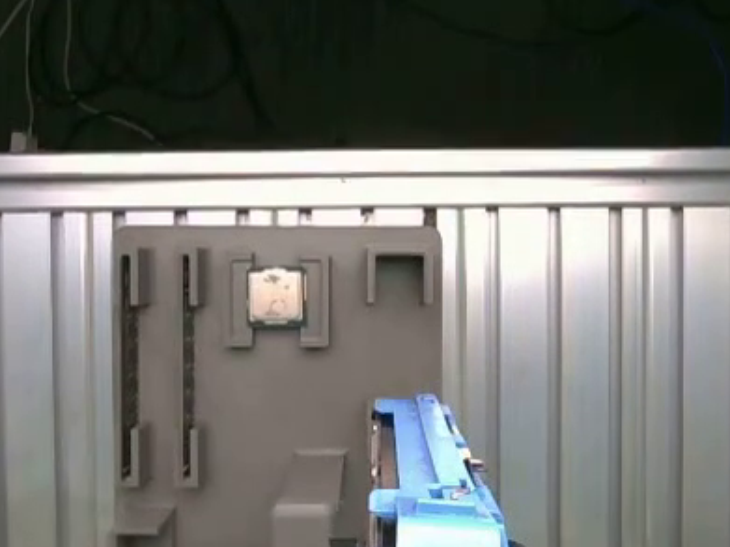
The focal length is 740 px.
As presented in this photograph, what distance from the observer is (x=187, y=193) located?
1.554ft

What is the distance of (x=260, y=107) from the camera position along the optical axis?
1.299 metres

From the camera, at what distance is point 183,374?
45.1cm

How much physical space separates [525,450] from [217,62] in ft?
3.359

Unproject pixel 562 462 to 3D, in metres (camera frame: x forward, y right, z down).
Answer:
(0.471, 0.128, 0.122)

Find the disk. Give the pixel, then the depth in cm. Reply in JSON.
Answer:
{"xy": [428, 514], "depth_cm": 13.4}

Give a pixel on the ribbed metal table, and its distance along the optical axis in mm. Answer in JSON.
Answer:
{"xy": [717, 392], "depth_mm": 470}

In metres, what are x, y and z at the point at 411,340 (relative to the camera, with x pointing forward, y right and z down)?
(0.465, 0.030, 0.042)

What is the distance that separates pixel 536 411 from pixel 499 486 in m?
0.054

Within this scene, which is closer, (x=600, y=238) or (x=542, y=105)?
(x=600, y=238)

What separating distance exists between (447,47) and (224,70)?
1.280 feet

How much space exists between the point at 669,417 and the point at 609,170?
16.4 centimetres

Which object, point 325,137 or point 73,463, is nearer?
point 73,463

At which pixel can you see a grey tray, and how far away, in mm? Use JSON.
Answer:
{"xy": [346, 392], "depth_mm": 464}

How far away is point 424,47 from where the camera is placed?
4.259 feet

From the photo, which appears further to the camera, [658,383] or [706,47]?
[706,47]

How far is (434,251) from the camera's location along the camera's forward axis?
464 millimetres

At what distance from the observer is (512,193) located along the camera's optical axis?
18.57 inches

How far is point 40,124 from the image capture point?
1305mm

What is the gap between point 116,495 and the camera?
0.451m

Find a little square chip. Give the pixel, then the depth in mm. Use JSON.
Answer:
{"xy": [279, 295], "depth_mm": 453}
